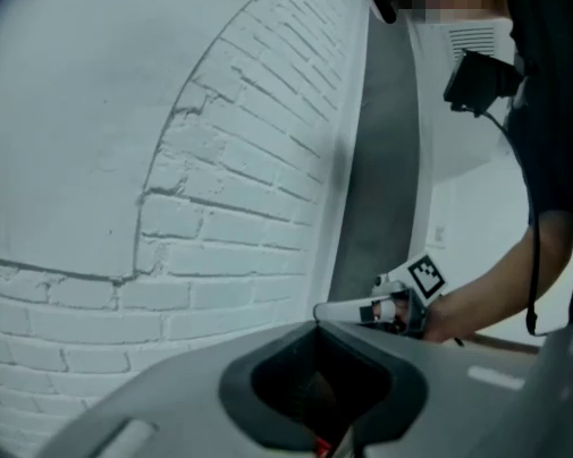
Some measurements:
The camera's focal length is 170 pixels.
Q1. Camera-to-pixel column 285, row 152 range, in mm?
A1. 368

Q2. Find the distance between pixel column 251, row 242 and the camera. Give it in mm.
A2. 343

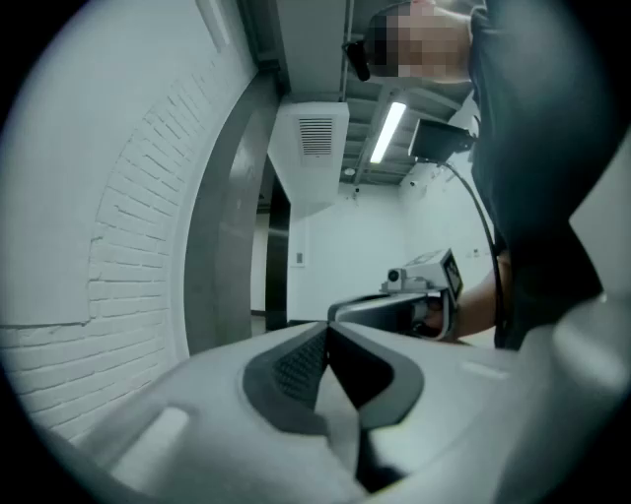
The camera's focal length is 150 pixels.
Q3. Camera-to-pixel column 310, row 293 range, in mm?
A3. 3017

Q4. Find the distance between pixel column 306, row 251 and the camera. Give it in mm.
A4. 3173

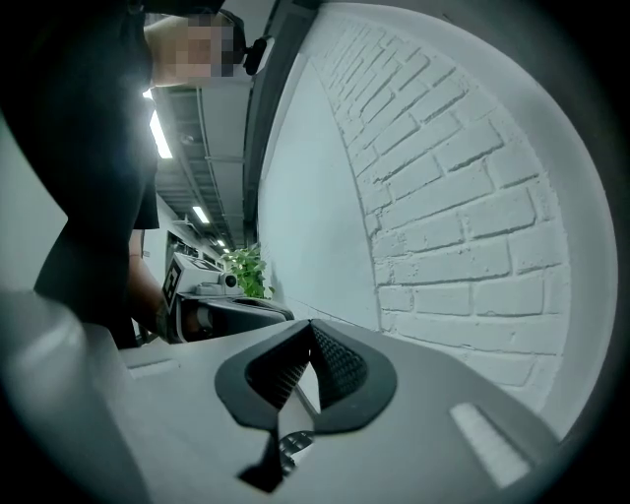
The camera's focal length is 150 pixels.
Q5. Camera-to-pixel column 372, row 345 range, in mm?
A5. 68

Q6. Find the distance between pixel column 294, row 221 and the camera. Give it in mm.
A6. 915

